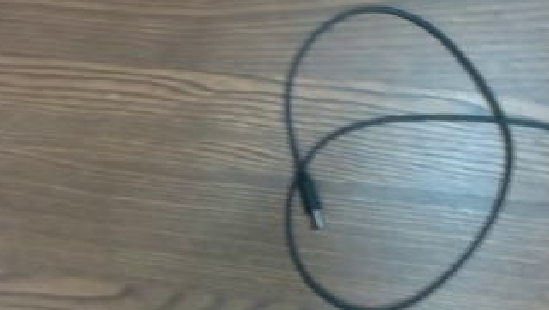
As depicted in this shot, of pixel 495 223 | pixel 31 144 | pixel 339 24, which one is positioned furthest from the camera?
pixel 31 144

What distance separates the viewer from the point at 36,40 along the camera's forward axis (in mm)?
439

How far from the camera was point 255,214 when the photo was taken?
40.7cm

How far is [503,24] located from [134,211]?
0.987 ft

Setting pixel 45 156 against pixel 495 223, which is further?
pixel 45 156

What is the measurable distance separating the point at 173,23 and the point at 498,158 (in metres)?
0.26

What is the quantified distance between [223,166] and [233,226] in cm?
4.4

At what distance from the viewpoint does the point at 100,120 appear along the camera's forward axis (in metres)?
0.43

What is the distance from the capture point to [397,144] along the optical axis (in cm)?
39.6

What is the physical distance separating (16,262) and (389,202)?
11.14 inches

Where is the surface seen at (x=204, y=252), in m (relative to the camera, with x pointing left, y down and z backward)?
(0.051, 0.072, -0.410)

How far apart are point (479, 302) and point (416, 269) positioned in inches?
1.99

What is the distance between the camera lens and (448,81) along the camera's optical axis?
1.292ft

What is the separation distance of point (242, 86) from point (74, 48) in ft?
0.43

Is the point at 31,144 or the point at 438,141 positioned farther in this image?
the point at 31,144

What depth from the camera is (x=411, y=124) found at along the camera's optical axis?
1.298ft

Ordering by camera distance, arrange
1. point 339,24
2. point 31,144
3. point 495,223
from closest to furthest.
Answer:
point 495,223
point 339,24
point 31,144

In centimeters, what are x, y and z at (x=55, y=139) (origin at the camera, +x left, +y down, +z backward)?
(16.3, -1.1, -43.2)

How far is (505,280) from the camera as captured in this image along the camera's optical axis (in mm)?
379

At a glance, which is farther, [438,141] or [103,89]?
[103,89]

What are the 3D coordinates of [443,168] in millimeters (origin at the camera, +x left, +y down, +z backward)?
(-122, 10, -390)

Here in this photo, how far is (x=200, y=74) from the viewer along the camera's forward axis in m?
0.42

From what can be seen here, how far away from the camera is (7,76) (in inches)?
17.34
